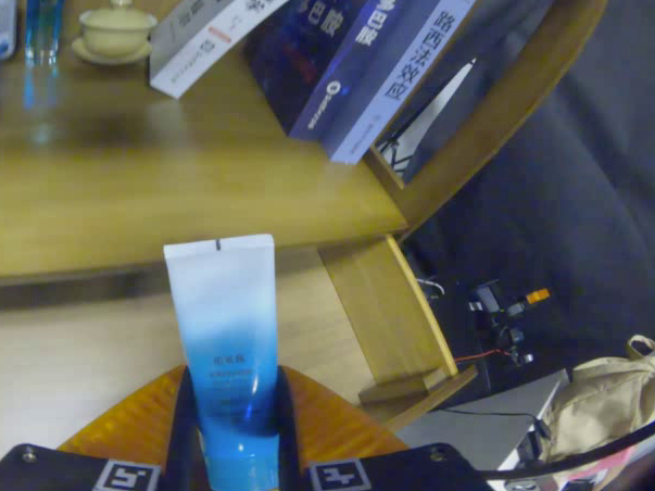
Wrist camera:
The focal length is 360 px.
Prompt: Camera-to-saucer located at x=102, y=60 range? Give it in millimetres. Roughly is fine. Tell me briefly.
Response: Around 251 millimeters.

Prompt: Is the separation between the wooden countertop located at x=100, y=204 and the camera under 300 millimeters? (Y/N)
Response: Y

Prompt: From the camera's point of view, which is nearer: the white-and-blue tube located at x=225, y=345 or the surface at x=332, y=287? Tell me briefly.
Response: The nearer one is the white-and-blue tube located at x=225, y=345.

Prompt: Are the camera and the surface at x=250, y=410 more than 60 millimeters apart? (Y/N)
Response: Y

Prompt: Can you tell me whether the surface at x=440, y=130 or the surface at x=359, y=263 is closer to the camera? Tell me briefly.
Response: Going with the surface at x=359, y=263.

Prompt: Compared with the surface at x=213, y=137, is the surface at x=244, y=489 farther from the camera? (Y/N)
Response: N

